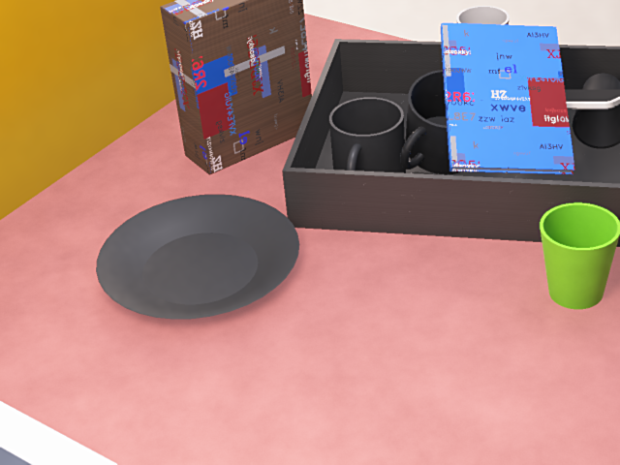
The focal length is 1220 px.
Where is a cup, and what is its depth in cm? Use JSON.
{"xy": [599, 122], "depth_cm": 145.2}
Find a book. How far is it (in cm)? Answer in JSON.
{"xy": [505, 99], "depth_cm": 134.2}
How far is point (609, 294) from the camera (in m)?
1.217
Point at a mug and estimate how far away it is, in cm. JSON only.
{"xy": [367, 146], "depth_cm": 134.8}
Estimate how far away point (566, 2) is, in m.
3.216
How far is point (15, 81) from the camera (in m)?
1.510
